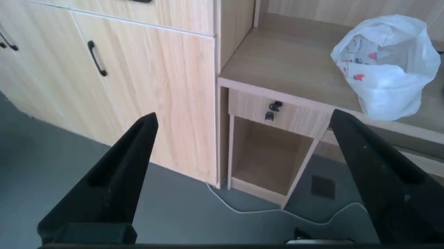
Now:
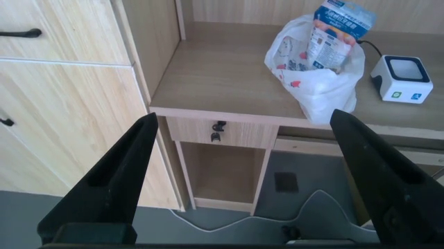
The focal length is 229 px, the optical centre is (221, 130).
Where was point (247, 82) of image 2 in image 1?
[309, 72]
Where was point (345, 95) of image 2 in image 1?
[409, 95]
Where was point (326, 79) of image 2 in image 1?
[392, 75]
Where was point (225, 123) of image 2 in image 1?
[281, 104]
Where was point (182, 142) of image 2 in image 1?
[236, 118]
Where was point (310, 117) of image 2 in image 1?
[367, 112]
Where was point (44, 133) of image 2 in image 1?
[126, 88]
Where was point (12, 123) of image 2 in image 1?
[106, 74]
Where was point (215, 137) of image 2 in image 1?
[269, 116]
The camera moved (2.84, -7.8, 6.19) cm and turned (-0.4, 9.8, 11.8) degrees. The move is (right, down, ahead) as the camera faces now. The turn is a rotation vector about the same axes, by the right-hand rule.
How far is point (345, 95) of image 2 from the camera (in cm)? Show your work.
Match in image 1: (409, 95)
Lens distortion: small
Without the rotation = (409, 95) rotated by (0.4, -9.8, -11.8) degrees = (342, 67)
Shift in y = 67 − 95 = -28 px
Pixels from centre = 67 − 130 = -63 px
Depth = (focal length × move down − pixels from centre × move ahead) / shift = (229 × (-7.8) − (-63) × 6.19) / (-28) = (-1786.2 − (-389.97)) / (-28) = -1396.23 / (-28) = 49.9 cm
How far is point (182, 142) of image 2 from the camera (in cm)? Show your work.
Match in image 1: (236, 118)
Lens distortion: small
Without the rotation = (236, 118) rotated by (0.4, -9.8, -11.8) degrees = (194, 118)
Shift in y = 118 − 142 = -24 px
Pixels from centre = 118 − 130 = -12 px
Depth = (focal length × move down − pixels from centre × move ahead) / shift = (229 × (-7.8) − (-12) × 6.19) / (-24) = (-1786.2 − (-74.28)) / (-24) = -1711.92 / (-24) = 71.3 cm
